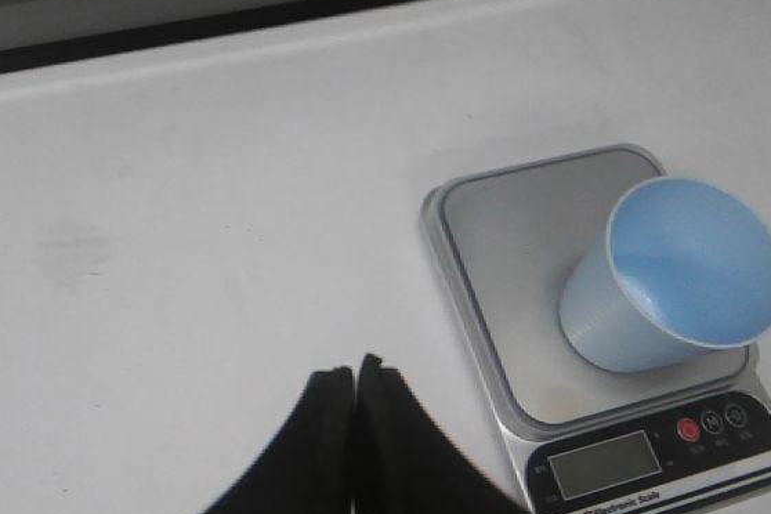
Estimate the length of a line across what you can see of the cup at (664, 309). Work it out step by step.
Physical size: about 9.0 cm
Opposite edges: (625, 372), (735, 198)
Size in the image = sqrt((735 - 625)^2 + (372 - 198)^2) = 206 px
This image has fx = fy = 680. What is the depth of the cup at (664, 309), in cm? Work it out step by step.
Depth = focal length * physical size / size in the image = 680 * 9.0 / 206 = 29.7 cm
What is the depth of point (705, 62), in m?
0.464
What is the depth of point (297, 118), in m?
0.413
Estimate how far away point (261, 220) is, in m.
0.384
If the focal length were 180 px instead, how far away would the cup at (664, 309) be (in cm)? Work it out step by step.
Depth = focal length * physical size / size in the image = 180 * 9.0 / 206 = 7.9 cm
